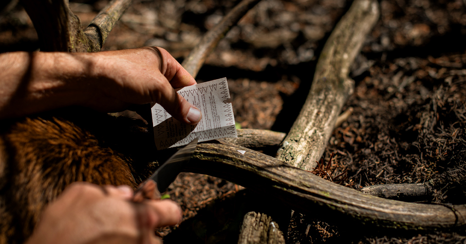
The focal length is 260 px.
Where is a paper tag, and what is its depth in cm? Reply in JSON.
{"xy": [209, 121], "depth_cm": 29.9}
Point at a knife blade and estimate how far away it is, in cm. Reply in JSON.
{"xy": [170, 168], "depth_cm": 27.6}
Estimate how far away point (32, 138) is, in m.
0.229
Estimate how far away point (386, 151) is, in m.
0.371
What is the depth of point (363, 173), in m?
0.354
